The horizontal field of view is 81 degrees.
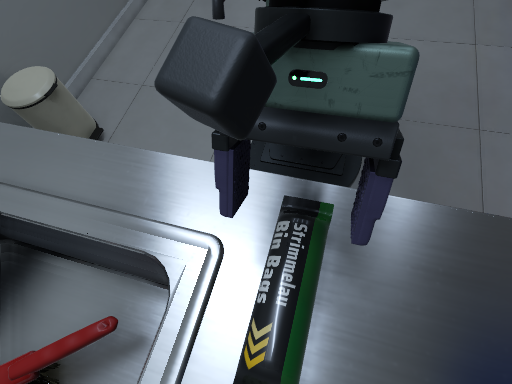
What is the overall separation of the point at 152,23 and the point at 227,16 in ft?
1.743

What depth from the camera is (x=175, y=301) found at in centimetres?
29.8

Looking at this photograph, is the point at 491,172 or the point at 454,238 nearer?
the point at 454,238

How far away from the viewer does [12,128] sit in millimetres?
443

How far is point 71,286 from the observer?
0.498 m

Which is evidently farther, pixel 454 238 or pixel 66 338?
pixel 66 338

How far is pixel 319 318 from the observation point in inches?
10.96

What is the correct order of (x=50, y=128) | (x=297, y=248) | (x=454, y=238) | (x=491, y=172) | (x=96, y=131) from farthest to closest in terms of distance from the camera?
(x=96, y=131)
(x=50, y=128)
(x=491, y=172)
(x=454, y=238)
(x=297, y=248)

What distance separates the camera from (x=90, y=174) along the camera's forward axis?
0.387 metres

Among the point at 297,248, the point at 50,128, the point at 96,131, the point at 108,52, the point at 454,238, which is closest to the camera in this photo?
the point at 297,248

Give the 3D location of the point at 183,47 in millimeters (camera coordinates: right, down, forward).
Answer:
(-19, -39, 81)

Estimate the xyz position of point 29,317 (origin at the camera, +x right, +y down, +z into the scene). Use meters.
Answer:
(-0.363, 0.201, 0.482)

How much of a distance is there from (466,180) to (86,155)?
1.439m

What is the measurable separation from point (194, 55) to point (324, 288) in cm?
26.1

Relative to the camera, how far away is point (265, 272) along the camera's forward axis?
0.262 meters

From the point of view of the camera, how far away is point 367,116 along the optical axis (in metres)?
0.149

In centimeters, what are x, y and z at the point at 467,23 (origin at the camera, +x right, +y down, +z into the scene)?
(122.2, -97.4, 173.7)

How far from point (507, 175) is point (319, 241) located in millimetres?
1440

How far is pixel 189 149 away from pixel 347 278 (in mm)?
1356

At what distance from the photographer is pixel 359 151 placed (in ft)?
0.518

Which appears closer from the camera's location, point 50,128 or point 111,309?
point 111,309

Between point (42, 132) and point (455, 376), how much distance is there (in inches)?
21.99

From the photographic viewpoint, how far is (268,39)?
0.341 feet
